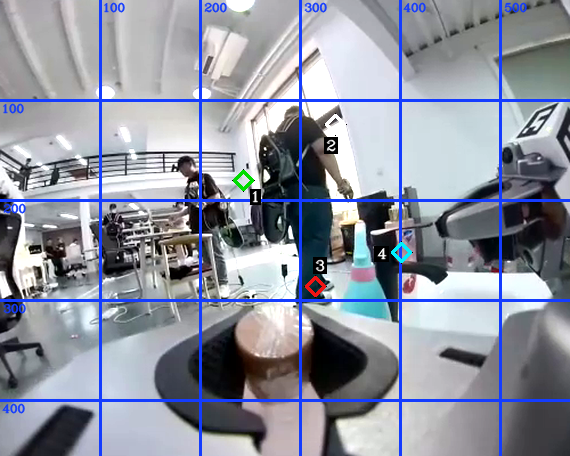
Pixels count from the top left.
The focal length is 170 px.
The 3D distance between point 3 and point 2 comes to 11 feet.
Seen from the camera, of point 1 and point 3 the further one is point 1.
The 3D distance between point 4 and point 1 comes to 21 feet.
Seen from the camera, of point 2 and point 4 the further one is point 2.
